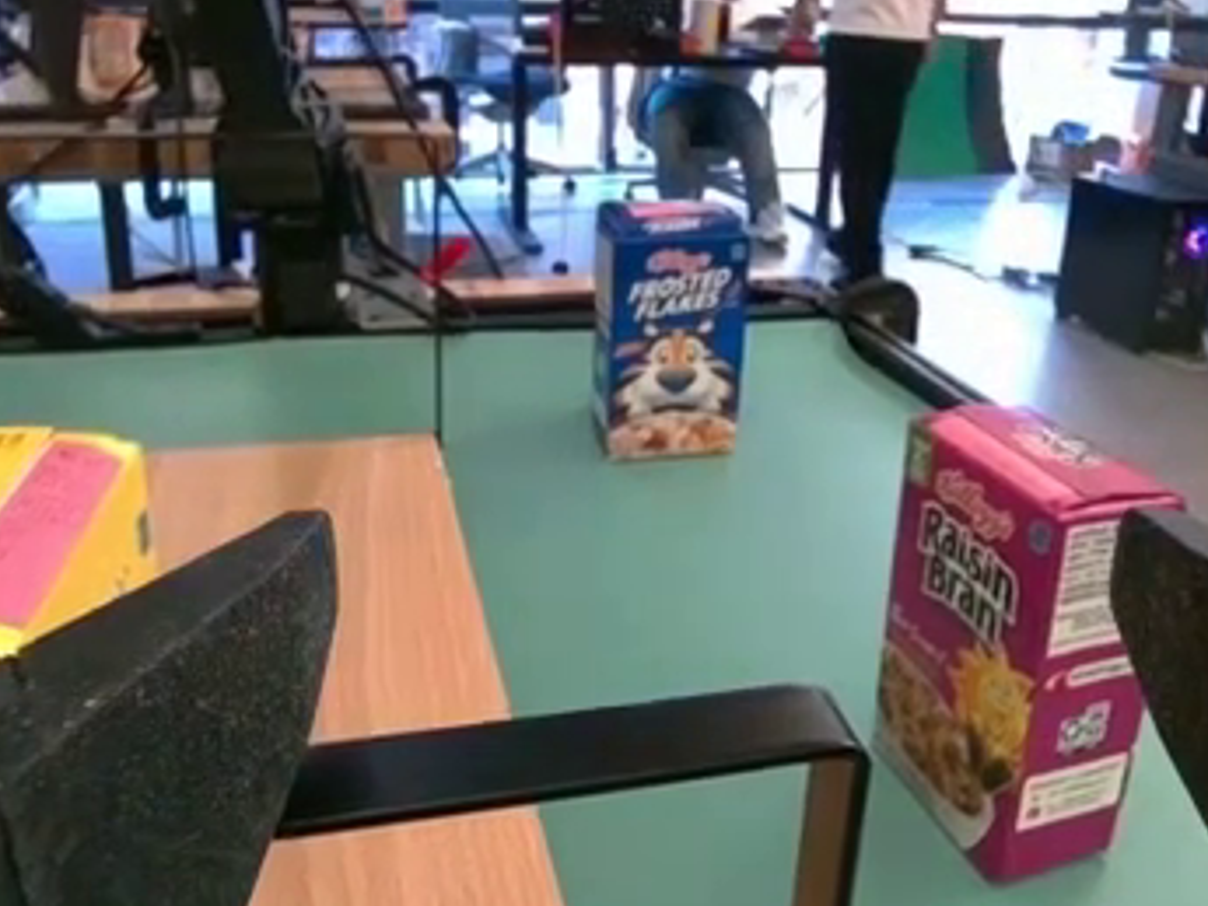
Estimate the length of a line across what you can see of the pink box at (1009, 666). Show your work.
Real span: about 13.2 cm
Endpoints: (975, 866), (1050, 428)
Apparent span = sqrt((1050 - 975)^2 + (866 - 428)^2) = 444 px
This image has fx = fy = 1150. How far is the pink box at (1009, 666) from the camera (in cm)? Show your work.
Distance = focal length * real span / apparent span = 1150 * 13.2 / 444 = 34.2 cm
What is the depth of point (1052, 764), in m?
0.321
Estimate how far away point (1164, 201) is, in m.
3.412
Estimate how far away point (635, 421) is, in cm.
61.0
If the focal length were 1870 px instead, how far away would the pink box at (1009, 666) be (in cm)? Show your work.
Distance = focal length * real span / apparent span = 1870 * 13.2 / 444 = 55.6 cm
